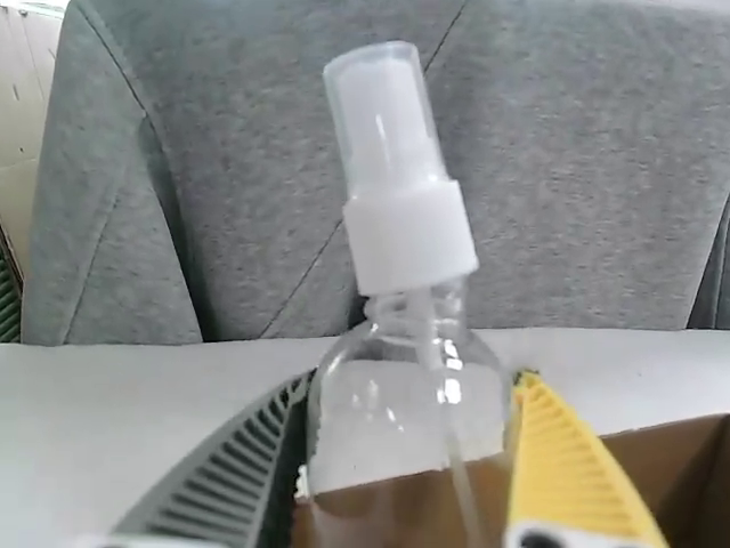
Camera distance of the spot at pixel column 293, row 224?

0.282 m

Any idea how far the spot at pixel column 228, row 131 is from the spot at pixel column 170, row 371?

0.122 m

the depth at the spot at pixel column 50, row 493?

0.182 m

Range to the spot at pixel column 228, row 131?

0.260 m

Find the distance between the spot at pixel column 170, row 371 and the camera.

0.252 m

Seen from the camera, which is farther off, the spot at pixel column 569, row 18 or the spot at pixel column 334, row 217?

the spot at pixel column 334, row 217

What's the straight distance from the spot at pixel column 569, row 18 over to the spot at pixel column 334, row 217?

0.147 m

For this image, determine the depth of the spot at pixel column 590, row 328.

0.322 m

